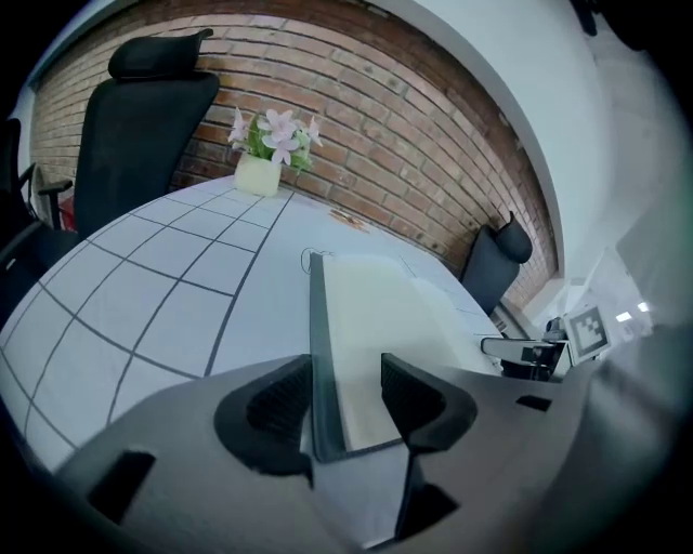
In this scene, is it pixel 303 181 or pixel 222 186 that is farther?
pixel 303 181

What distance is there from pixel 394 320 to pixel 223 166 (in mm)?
645

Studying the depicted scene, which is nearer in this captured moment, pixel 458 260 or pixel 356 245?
pixel 356 245

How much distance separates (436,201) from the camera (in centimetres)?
56.5

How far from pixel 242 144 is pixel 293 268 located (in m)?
0.285

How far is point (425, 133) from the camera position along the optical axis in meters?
0.411

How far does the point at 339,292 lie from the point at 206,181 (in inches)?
24.45

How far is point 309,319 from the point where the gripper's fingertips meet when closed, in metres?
0.049

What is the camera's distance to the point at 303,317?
0.136 meters

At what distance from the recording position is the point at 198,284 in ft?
0.349

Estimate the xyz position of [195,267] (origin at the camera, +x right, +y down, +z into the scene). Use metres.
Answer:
(-0.133, -0.006, 0.115)

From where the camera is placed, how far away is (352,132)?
1.319ft

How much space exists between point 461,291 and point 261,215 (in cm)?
56.7

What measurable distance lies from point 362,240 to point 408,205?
0.340 meters

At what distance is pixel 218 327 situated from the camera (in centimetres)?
9.3

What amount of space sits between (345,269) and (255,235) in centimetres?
13.1

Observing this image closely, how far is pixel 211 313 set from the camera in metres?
0.097

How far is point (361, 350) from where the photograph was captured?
0.139m

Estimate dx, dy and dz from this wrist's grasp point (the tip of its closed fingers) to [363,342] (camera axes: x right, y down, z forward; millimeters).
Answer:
(9, 10, 35)

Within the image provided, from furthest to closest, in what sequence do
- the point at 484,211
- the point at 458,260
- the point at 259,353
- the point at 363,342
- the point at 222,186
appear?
the point at 458,260 → the point at 484,211 → the point at 222,186 → the point at 363,342 → the point at 259,353

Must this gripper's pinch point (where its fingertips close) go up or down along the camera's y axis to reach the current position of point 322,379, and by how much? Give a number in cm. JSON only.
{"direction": "down", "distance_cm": 2.5}

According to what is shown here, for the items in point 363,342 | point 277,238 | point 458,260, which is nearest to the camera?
point 363,342

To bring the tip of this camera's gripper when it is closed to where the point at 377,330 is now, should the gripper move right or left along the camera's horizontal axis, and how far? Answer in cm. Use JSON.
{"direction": "right", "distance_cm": 2.5}

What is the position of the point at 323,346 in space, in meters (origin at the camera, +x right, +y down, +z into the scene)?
(-0.017, 0.057, 0.122)

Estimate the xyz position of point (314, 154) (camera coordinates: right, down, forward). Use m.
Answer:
(-0.093, -0.371, 0.430)

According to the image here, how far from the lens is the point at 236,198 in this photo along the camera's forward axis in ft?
0.828

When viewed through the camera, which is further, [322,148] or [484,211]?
[484,211]
